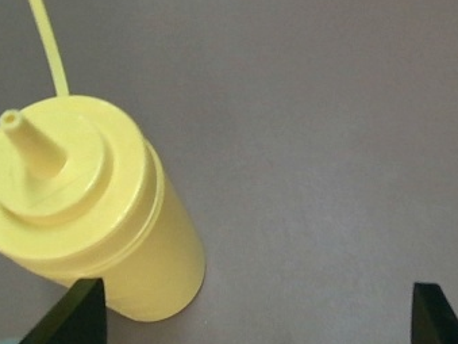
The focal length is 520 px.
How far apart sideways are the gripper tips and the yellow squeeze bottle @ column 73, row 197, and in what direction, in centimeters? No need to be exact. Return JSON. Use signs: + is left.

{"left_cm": 6}

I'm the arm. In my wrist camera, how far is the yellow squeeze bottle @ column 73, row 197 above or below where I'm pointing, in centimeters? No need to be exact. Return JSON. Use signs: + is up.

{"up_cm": 3}

